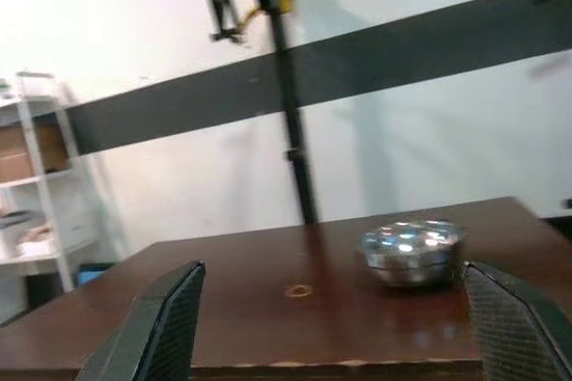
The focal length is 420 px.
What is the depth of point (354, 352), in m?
0.461
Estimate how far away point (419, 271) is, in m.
0.544
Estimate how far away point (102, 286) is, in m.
0.903
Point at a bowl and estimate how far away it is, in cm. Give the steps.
Pixel: (411, 250)
Edge pixels: (362, 253), (462, 253)
Apparent size = 462 - 362 = 100 px
Real size ≈ 13.4 cm
Distance from the camera = focal length · real size / apparent size = 420 · 13.4 / 100 = 56.3 cm
